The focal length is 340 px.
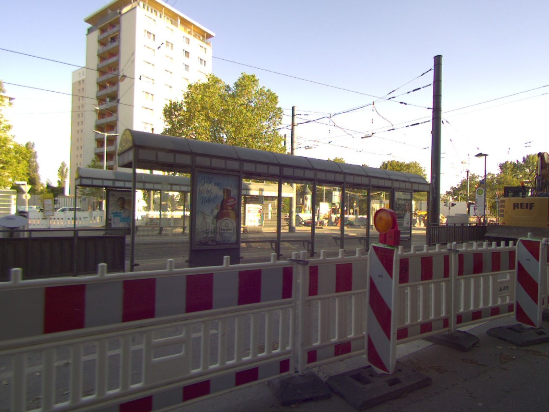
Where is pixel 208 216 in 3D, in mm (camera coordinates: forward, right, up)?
(8288, -1610, -242)

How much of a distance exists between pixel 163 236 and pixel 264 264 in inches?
360

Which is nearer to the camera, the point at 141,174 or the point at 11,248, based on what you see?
the point at 11,248

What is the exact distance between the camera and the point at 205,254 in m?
8.26

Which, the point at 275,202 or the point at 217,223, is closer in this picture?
the point at 217,223

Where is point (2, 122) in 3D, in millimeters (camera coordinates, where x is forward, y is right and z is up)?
(38424, -30552, 9073)

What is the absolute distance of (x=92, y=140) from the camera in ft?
229

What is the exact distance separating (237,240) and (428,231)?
31.1 feet

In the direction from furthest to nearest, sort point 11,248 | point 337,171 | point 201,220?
point 337,171 → point 201,220 → point 11,248

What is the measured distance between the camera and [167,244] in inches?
557

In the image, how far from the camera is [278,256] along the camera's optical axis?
962cm

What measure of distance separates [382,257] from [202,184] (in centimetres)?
610

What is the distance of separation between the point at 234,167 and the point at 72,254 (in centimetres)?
408

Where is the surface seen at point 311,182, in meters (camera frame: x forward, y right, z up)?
(10.31, 1.11, 0.68)

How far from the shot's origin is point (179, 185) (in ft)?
56.1

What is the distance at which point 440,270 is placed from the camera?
12.5 ft

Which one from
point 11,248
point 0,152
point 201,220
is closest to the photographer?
point 11,248

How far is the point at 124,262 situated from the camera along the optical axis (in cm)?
847

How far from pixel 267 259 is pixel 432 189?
9530mm

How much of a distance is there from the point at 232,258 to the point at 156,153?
10.1ft

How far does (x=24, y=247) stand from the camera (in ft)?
20.2

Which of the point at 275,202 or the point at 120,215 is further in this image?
the point at 120,215

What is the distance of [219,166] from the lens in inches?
335
